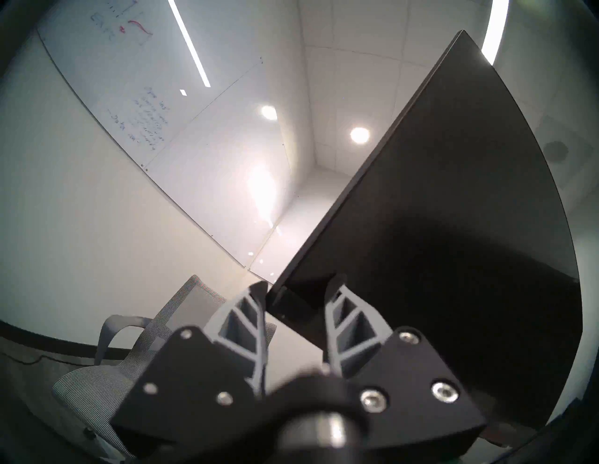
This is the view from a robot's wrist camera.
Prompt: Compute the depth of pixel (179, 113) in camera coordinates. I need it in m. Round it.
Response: approx. 1.23 meters

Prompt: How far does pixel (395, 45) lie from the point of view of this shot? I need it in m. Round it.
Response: approx. 1.54 meters

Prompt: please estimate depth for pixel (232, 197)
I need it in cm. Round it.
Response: approx. 197 centimeters

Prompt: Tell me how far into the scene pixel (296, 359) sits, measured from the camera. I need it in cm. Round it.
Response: approx. 227 centimeters

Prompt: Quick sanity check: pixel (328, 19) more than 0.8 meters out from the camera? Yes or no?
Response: yes

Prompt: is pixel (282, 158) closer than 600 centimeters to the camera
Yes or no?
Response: yes

